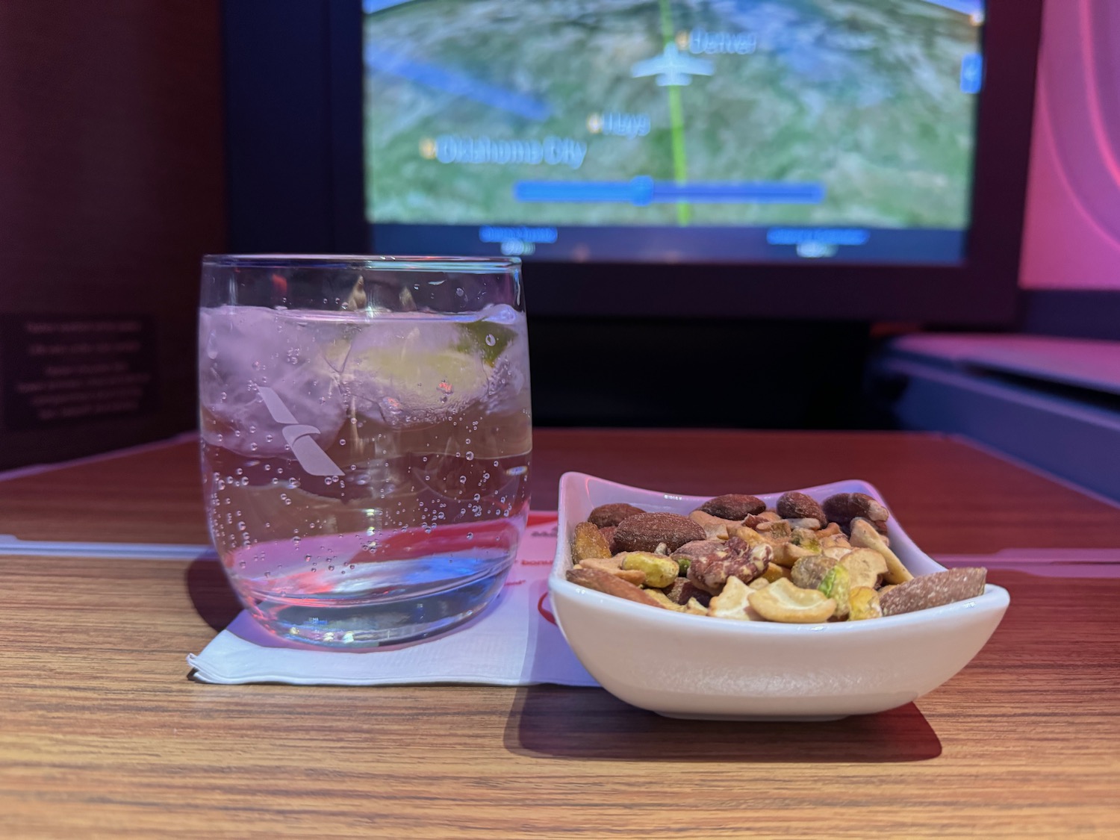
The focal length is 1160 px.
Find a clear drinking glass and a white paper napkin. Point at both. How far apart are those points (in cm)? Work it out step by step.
Clear drinking glass: at (363, 440), depth ≈ 26.9 cm
White paper napkin: at (432, 660), depth ≈ 27.8 cm
Offset in the image plane ≈ 5.5 cm
Depth offset = 27.8 − 26.9 = 0.9 cm
Total distance = √(offset in the image plane² + depth offset²) = √(5.5² + 0.9²) = 5.6 cm
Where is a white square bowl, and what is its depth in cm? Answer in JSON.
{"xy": [757, 647], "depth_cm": 22.9}
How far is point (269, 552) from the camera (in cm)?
27.6
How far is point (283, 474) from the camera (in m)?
0.272
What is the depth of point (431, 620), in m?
0.288
